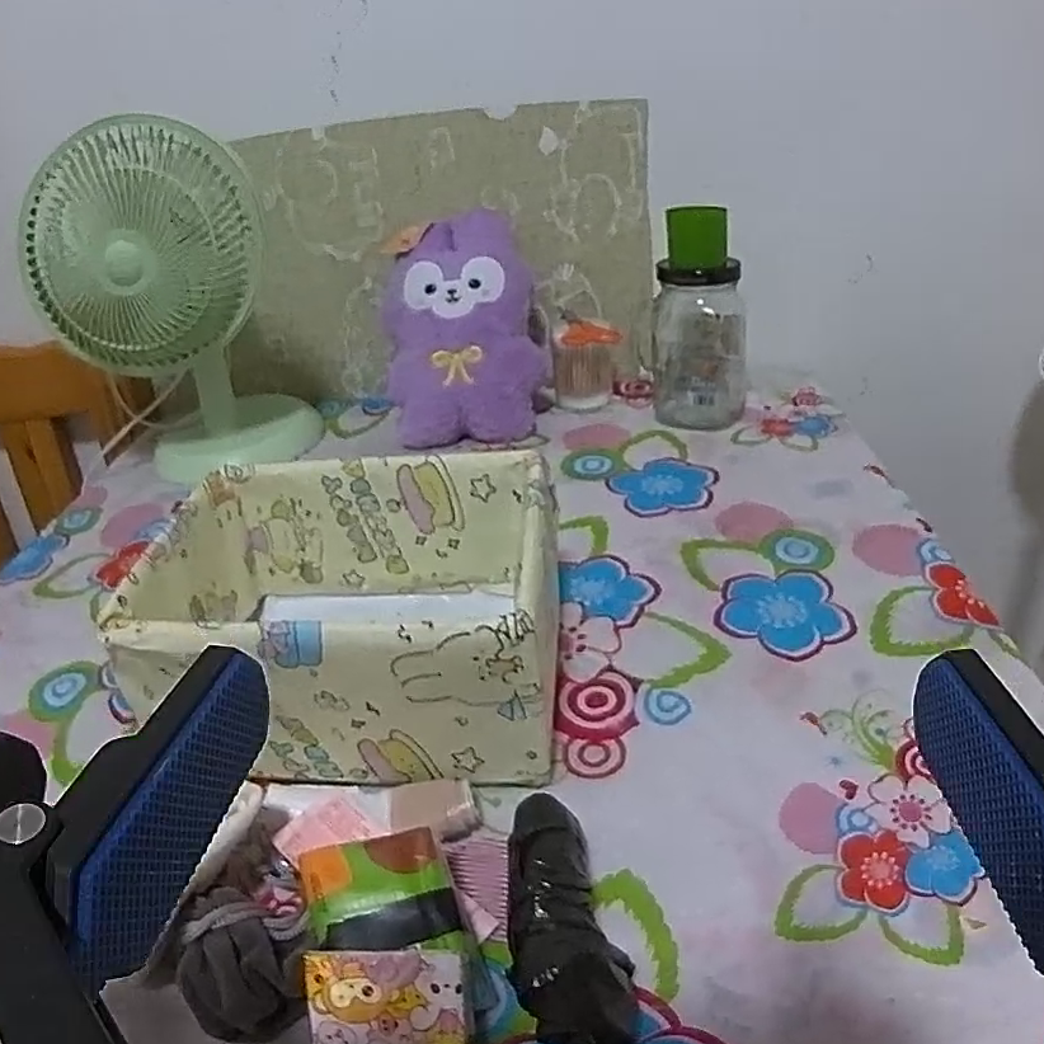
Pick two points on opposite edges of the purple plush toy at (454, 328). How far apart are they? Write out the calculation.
Real size: about 12.7 cm
Edge pixels: (387, 333), (528, 323)
Apparent size = sqrt((528 - 387)^2 + (333 - 323)^2) = 141 px
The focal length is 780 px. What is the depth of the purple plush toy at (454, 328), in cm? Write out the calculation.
Distance from the camera = focal length * real size / apparent size = 780 * 12.7 / 141 = 70.3 cm
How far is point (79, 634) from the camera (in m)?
0.43
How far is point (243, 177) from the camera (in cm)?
52.8
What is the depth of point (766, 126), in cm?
71.3
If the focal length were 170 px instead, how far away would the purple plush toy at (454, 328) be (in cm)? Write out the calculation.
Distance from the camera = focal length * real size / apparent size = 170 * 12.7 / 141 = 15.3 cm
